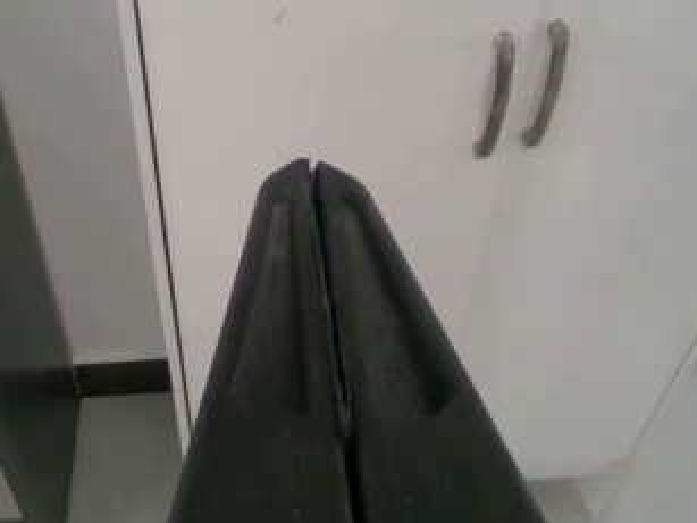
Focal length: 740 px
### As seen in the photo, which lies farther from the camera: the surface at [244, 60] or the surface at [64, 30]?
surface at [64, 30]

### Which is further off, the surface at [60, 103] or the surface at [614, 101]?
surface at [60, 103]

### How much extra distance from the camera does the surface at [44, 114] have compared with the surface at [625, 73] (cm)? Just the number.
22.9

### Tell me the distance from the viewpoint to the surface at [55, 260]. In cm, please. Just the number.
86.6

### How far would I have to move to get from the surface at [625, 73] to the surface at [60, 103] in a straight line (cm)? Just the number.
53.1

